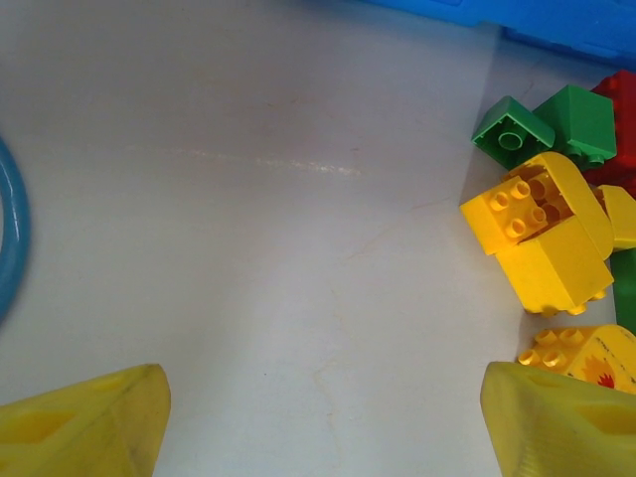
I need the image direction: is the green lego located at <511, 134> up or down from the green brick located at <621, 260> in this shot? -> up
So in this shot, is the green lego located at <511, 134> right or left of the green brick located at <621, 260>? -> left
